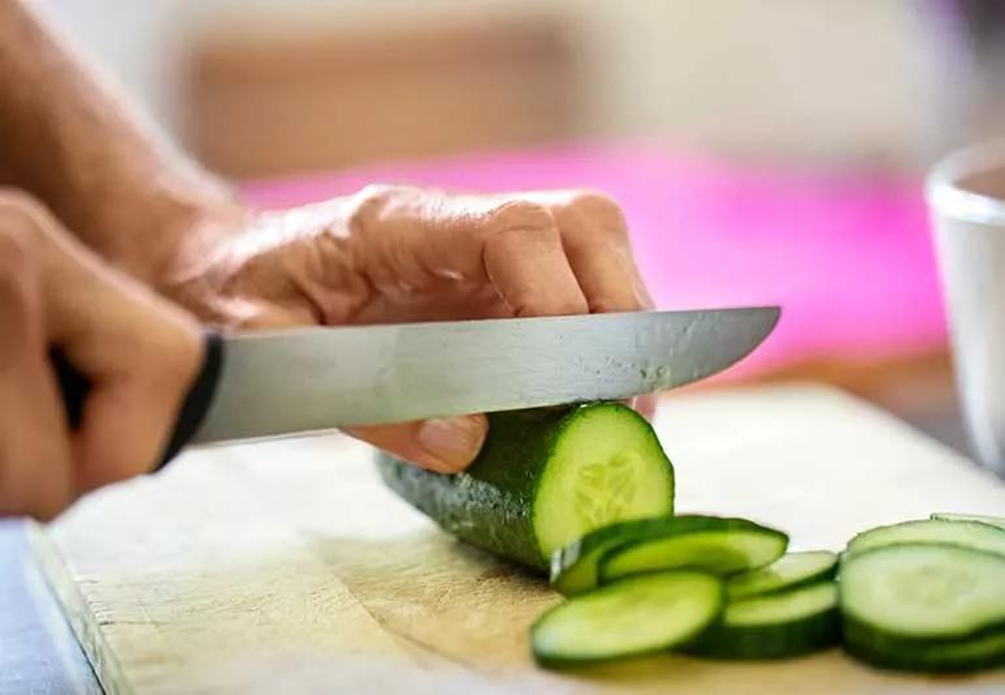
What's the actual width across the cucumber at (546, 481)? (in cm) No need to be exact.
4
What depth would a depth sensor at the camera report for the knife at (439, 369)? (in cm) No need to be exact.
65
Can the hand, opened 6 centimetres, get around the knife at (439, 369)?
Yes
